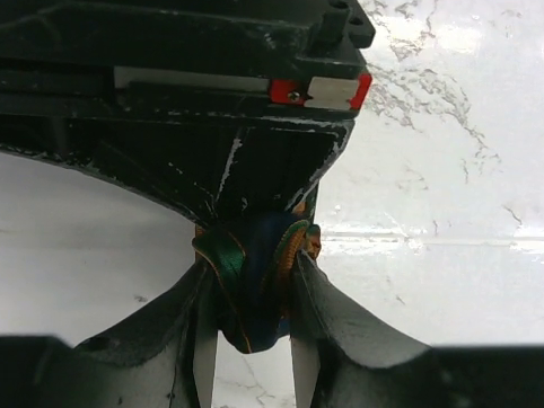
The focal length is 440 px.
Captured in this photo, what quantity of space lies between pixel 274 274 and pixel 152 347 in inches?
2.46

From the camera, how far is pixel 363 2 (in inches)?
6.52

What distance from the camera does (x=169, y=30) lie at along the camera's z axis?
0.070m

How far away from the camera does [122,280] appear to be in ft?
0.579

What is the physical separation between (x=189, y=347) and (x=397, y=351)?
36 millimetres

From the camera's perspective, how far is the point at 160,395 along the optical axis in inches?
2.25

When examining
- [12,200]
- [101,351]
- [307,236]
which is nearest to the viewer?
[101,351]

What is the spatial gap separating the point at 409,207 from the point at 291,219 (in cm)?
7.5

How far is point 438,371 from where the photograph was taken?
3.4cm

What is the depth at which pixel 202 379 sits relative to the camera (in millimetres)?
95

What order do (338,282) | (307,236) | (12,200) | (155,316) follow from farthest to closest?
(338,282) → (12,200) → (307,236) → (155,316)

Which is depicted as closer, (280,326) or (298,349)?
(298,349)

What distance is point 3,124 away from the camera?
8.8cm

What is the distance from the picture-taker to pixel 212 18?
0.229 ft

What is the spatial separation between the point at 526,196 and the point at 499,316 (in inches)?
2.22

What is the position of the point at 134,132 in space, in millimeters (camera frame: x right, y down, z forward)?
(-33, -17, 104)

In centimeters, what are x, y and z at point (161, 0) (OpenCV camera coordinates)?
(-1.7, -3.2, 6.8)

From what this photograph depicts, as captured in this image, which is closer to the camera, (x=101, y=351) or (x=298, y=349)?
(x=101, y=351)

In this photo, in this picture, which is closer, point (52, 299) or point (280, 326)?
point (280, 326)

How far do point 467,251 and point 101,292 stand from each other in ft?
0.513

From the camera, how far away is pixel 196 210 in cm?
12.7

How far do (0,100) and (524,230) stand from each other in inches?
7.94

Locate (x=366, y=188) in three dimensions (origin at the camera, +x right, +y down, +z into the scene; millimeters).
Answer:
(38, -6, 182)
